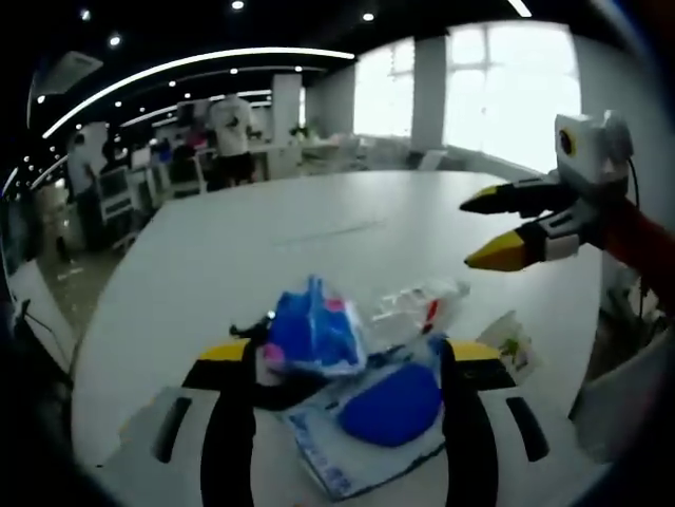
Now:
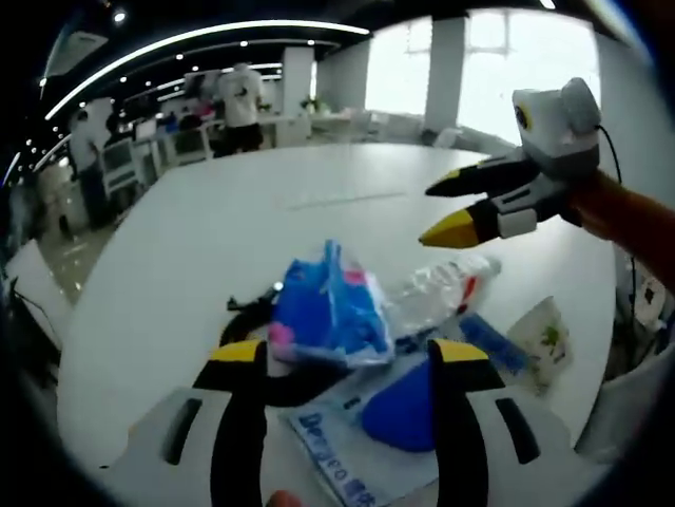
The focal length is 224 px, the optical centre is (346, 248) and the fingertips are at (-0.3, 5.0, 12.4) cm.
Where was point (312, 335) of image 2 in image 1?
[298, 352]
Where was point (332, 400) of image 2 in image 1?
[316, 403]
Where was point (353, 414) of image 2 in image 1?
[333, 415]
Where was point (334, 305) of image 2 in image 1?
[315, 329]
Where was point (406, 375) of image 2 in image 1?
[379, 383]
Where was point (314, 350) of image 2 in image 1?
[300, 363]
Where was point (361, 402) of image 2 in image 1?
[339, 406]
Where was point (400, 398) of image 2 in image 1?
[371, 402]
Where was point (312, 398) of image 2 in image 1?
[298, 402]
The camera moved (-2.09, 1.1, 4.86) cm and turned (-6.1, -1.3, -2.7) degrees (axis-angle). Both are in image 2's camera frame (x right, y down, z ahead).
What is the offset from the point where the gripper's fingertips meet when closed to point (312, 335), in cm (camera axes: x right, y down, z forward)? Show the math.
Same point in image 1: (298, 352)
Lens distortion: too large to triangulate
Depth by eye ~ 16.5 cm
Right of the camera ~ -2.7 cm
Down from the camera ~ 6.8 cm
From the fingertips = (right, down, depth) - fingertips = (-2.7, 6.8, 16.5) - (-0.3, 5.0, 12.4) = (-2.4, 1.8, 4.1) cm
If I closed now, would that point be between the fingertips? no
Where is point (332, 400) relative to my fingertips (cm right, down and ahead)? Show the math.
Same point in image 1: (316, 403)
Lens distortion: too large to triangulate
Depth by eye ~ 14.3 cm
Right of the camera ~ -1.1 cm
Down from the camera ~ 11.7 cm
From the fingertips = (right, down, depth) - fingertips = (-1.1, 11.7, 14.3) - (-0.3, 5.0, 12.4) = (-0.8, 6.7, 1.9) cm
If I closed now, would that point be between the fingertips? no
